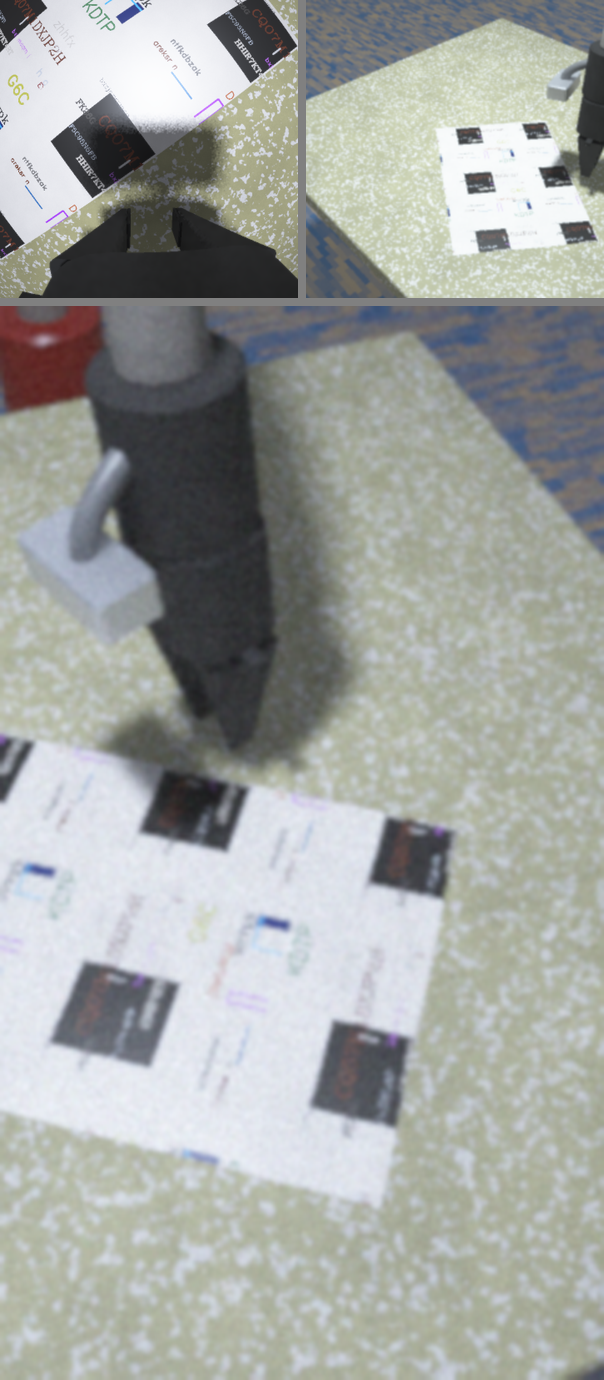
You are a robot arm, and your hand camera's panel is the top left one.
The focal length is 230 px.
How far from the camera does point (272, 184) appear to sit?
140mm

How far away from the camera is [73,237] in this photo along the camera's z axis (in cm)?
14.9

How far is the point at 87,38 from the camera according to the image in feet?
0.42

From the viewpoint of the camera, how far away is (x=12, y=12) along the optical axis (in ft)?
0.42

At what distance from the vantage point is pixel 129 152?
13.9cm

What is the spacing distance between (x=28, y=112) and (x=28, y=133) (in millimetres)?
14

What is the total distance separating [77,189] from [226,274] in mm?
120

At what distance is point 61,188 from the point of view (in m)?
0.14

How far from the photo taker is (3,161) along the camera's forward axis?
5.63 inches

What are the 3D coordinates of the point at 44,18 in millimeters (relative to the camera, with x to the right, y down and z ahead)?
(-72, -90, 128)

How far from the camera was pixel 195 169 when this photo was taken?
14.0cm

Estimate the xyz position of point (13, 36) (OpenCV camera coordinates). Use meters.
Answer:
(-0.098, -0.081, 0.130)

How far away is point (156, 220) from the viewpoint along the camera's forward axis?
0.14m

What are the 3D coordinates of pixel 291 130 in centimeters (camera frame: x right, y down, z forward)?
(9.7, -1.2, 13.4)
